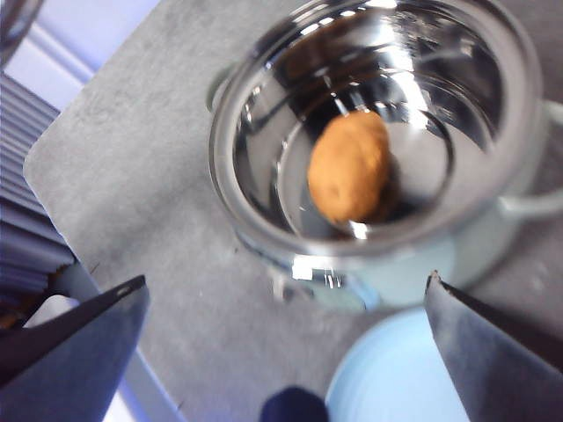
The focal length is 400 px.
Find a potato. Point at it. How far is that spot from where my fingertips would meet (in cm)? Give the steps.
Where the fingertips would meet: at (288, 286), depth ≈ 13.4 cm
Potato: at (349, 166), depth ≈ 29.9 cm
Ahead = object depth - fingertip depth = 29.9 - 13.4 = 16.5 cm
Right of the fingertips ≈ 4.6 cm
Down from the fingertips ≈ -5.9 cm
Total distance = √(ahead² + right² + down²) = √(16.5² + 4.6² + (-5.9)²) = 18.1 cm
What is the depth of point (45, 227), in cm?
147.1
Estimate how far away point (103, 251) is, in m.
0.52
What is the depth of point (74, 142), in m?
0.64
